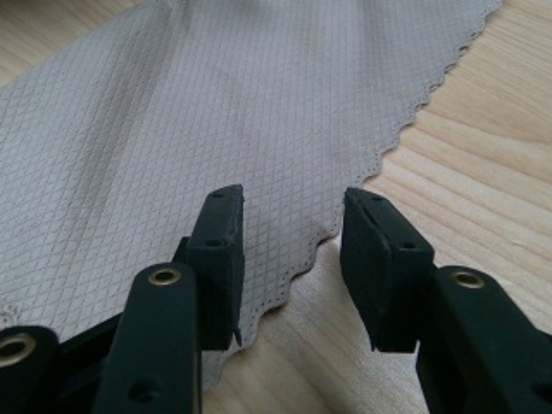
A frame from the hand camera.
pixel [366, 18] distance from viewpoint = 6.8 inches.
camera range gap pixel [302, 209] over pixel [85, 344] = 2.3 inches.
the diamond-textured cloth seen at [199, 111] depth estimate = 5.4 inches.
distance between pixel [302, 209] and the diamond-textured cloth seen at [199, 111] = 2.2 inches.
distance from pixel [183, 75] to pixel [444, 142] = 4.0 inches.
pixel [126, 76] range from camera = 5.6 inches.
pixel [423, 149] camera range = 5.3 inches.
